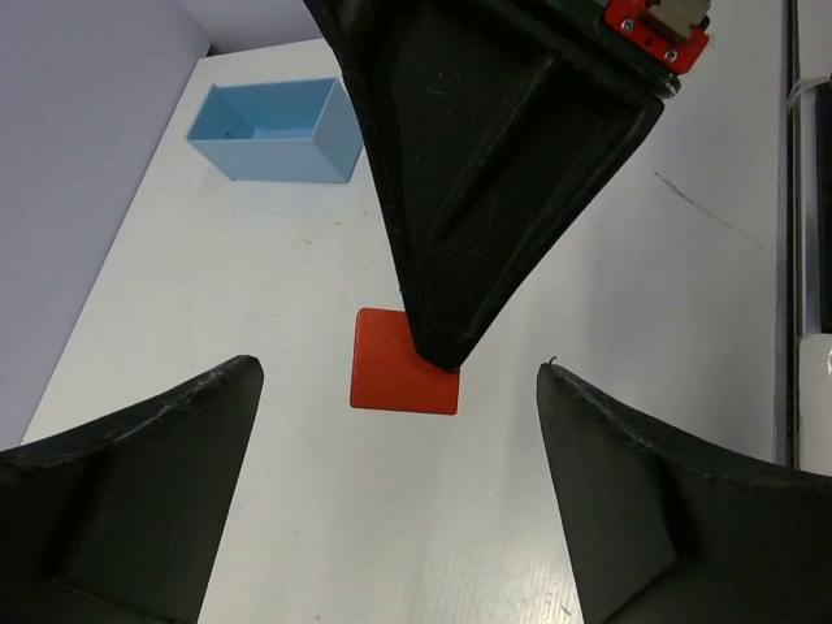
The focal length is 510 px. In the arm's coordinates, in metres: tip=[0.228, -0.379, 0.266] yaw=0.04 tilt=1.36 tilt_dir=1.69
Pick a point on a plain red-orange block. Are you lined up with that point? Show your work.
Plain red-orange block: at (394, 380)
Going straight down, the gripper lands at: (395, 373)
Offset right in the picture ≈ 0.002 m
Offset up in the picture ≈ -0.004 m
Picture right, in the arm's axes = (cos(yaw), sin(yaw)) = (cos(0.04), sin(0.04)) = (0.999, 0.040)
Picture up, in the arm's axes = (-sin(yaw), cos(yaw)) = (-0.040, 0.999)
Move = offset right × picture right + offset up × picture up = 0.002 × (0.999, 0.040) + (-0.004) × (-0.040, 0.999) = (0.002, -0.004) m
New position = tip + move = (0.228, -0.379) + (0.002, -0.004) = (0.230, -0.383) m
Distance to move = √(0.002² + (-0.004)²) = 0.004 m
Lined up (within 0.02 m)? 0.004 < 0.02, so yes
